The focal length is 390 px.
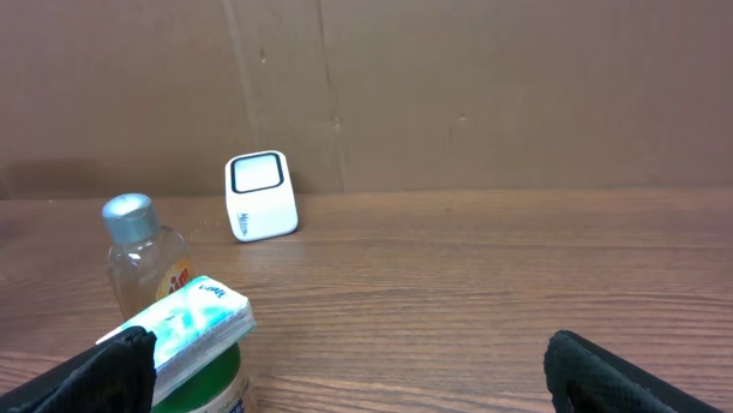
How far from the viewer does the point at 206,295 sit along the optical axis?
24.4 centimetres

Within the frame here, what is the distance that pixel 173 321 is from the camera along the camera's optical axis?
0.739ft

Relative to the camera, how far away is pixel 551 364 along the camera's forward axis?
94mm

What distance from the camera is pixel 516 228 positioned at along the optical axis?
0.496 metres

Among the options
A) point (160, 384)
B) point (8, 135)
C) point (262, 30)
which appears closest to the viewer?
point (160, 384)

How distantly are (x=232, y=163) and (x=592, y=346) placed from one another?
0.558 metres

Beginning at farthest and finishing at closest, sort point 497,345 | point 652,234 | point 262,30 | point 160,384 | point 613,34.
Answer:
point 262,30
point 613,34
point 652,234
point 497,345
point 160,384

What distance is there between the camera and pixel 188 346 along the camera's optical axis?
8.35 inches

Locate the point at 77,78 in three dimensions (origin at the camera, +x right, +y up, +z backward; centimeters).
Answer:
(-51.1, 22.6, -67.0)

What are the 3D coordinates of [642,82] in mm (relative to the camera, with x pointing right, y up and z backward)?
(358, 161, -505)

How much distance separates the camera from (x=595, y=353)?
7.8 centimetres

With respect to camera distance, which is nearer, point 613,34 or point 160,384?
point 160,384

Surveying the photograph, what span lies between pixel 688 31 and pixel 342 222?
0.491 metres

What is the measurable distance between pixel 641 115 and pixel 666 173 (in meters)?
0.096

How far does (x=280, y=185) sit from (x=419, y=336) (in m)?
0.289

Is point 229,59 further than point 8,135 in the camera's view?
No

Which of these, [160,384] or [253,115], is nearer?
[160,384]

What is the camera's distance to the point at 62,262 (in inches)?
20.85

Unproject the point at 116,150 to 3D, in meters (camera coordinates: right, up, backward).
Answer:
(-0.473, 0.106, -0.722)

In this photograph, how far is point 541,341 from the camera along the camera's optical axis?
1.074 feet

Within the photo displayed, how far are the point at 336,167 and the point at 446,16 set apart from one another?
0.909 feet

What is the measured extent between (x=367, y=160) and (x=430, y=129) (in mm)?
111

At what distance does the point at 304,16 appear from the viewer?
550 mm
